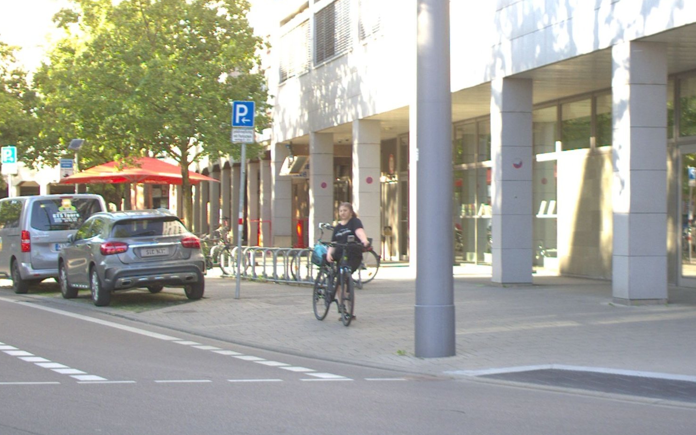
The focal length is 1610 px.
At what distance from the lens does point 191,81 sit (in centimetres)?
4171

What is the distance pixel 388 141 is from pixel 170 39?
6128 millimetres

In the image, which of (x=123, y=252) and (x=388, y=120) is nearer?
(x=123, y=252)

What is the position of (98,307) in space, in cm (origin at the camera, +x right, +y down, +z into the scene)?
(-322, 117, 2087)

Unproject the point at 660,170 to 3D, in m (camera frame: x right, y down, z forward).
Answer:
(4.38, -0.66, 22.49)

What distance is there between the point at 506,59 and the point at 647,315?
11.1 meters

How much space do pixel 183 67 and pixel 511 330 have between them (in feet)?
85.0

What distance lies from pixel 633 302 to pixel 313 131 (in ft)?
112

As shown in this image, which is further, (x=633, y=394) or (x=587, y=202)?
(x=587, y=202)

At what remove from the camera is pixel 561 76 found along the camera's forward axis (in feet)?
107

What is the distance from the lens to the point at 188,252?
26144mm

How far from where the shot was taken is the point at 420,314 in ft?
62.9

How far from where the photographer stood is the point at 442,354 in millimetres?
15578

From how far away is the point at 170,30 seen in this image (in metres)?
44.1

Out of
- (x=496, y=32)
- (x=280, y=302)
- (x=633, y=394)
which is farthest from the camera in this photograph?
(x=496, y=32)

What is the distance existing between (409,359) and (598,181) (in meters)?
17.3

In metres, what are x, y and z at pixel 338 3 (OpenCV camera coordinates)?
(-0.28, -5.87, 44.68)

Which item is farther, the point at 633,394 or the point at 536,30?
the point at 536,30

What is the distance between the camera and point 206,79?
44.0m

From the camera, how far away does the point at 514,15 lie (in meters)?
28.1

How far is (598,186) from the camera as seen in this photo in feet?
103

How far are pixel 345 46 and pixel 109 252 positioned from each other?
1789 centimetres

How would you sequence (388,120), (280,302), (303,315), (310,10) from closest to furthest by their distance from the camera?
1. (303,315)
2. (280,302)
3. (388,120)
4. (310,10)
